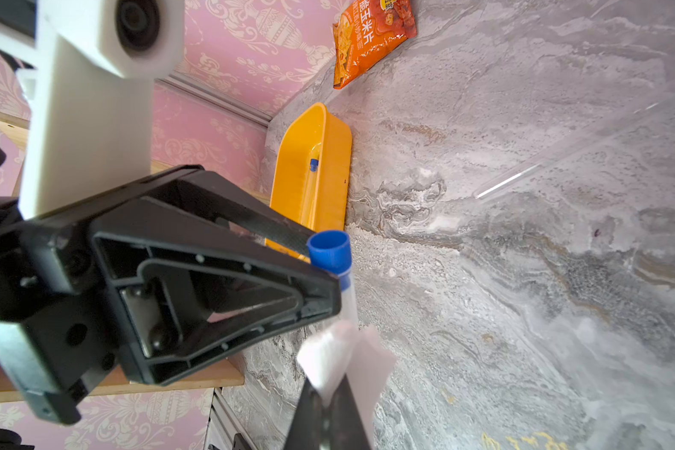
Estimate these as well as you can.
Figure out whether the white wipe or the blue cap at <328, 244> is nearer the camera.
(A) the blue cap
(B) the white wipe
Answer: (B)
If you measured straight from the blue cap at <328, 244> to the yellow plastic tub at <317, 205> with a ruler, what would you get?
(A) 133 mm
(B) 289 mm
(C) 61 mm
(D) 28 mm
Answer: (B)
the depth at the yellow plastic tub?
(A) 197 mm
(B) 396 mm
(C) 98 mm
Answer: (B)
